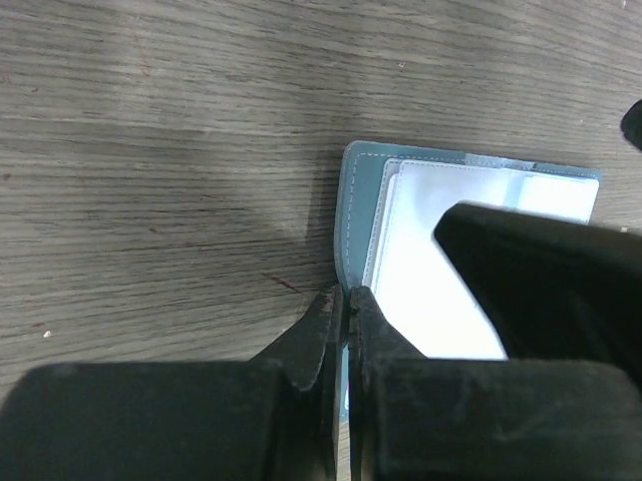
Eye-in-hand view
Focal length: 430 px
range to point (225, 442) (centimetres): 3.1
point (101, 286) z distance from camera (centimetres): 11.8
point (184, 353) depth from viewpoint (centimetres): 13.5
point (360, 336) camera range (centimetres): 9.4
Euclidean distance point (184, 353) to point (360, 336) (centimetres): 6.7
viewer distance to point (533, 208) (centimetres): 18.9
